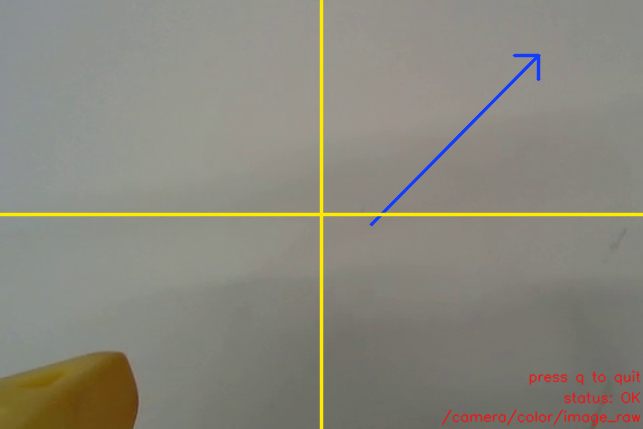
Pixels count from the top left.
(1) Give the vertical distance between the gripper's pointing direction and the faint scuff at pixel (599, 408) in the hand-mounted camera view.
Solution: 4.9cm down.
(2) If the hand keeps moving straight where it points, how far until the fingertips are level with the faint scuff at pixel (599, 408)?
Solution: ~3.4cm.
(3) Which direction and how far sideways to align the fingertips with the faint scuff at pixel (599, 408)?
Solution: 5.5cm right.
